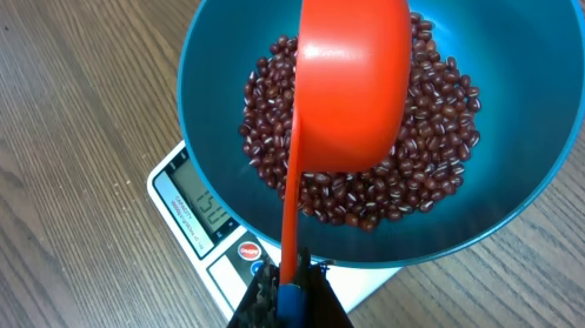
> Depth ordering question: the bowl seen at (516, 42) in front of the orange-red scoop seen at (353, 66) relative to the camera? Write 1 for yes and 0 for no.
0
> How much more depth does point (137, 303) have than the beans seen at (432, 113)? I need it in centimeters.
7.6 centimetres
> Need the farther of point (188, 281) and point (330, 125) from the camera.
point (188, 281)
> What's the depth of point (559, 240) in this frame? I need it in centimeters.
21.4 centimetres
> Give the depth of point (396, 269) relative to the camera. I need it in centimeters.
21.4 centimetres
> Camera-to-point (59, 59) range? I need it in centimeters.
33.6 centimetres
